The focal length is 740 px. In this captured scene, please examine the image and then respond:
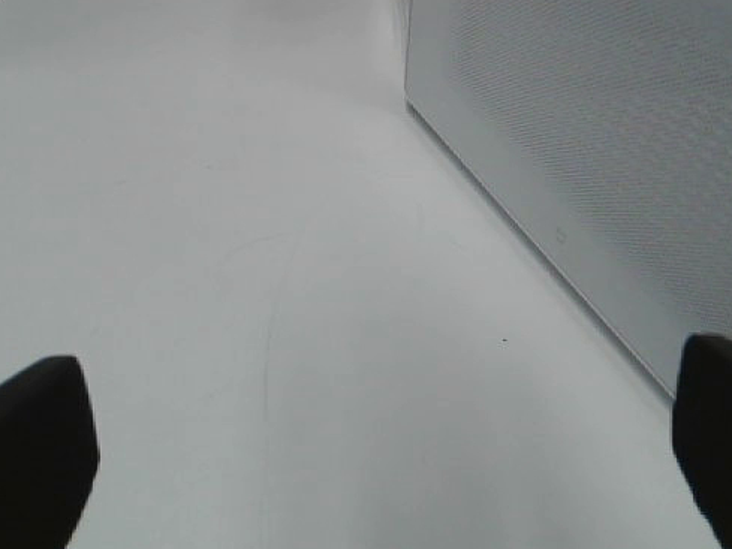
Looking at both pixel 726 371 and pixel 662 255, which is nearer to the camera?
pixel 726 371

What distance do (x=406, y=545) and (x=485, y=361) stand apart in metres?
0.109

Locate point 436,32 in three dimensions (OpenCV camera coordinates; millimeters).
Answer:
(45, -155, 465)

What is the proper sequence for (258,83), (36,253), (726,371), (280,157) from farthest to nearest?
(258,83) → (280,157) → (36,253) → (726,371)

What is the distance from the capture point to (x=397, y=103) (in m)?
0.544

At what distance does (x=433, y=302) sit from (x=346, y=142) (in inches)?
5.84

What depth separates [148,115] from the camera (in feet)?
1.748

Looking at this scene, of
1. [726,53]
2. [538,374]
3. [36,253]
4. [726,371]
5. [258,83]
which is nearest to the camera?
[726,371]

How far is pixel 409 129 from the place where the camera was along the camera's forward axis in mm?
527

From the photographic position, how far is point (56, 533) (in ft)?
0.366

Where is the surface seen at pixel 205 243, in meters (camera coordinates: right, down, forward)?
(-0.099, -0.020, 0.460)

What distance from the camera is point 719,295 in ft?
1.084

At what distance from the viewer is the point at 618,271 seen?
388mm

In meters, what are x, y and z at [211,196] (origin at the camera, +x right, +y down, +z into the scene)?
(-0.101, -0.051, 0.484)

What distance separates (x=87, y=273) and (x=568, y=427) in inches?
11.31

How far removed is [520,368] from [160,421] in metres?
0.192

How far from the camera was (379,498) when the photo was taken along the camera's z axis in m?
0.361

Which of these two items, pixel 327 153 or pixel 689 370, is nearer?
pixel 689 370

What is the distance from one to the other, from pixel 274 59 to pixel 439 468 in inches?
13.90

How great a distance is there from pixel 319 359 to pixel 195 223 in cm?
12.9

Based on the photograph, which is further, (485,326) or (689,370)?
(485,326)

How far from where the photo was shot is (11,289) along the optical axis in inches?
17.23

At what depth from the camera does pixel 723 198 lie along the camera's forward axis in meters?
0.309
